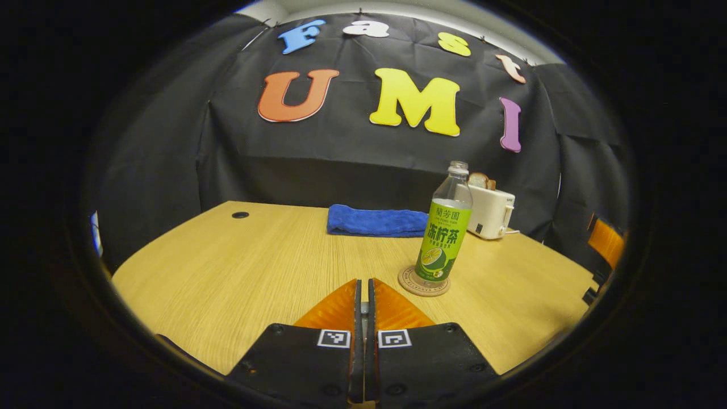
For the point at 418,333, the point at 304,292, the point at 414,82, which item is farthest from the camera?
the point at 414,82

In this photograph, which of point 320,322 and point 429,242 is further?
point 429,242

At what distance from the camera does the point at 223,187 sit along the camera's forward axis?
1.923 feet

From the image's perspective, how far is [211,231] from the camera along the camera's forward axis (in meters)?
0.333

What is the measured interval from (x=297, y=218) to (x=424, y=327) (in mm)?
482

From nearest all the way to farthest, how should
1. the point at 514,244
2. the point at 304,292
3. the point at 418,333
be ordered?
the point at 418,333 < the point at 304,292 < the point at 514,244

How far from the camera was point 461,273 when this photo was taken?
273mm

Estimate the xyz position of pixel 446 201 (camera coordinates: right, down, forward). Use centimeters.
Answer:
(10.0, -1.0, 19.9)

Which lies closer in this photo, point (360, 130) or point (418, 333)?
point (418, 333)

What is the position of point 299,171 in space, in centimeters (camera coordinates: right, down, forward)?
(-21.4, -14.5, 57.9)

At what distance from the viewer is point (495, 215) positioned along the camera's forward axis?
399 millimetres

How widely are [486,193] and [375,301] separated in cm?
47.5

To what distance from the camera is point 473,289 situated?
0.731 ft

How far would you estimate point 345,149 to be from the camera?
57.0 cm

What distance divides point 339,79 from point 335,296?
75.3 centimetres

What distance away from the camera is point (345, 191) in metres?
0.604

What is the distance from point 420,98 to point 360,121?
0.835 feet

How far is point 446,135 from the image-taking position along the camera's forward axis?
1.860 feet

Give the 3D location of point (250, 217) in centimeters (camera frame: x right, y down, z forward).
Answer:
(-32.9, 2.8, 46.4)

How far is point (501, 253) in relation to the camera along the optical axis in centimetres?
34.5

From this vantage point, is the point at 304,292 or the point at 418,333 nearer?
the point at 418,333

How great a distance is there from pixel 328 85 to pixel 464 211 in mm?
674

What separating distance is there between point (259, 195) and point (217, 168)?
0.841 feet
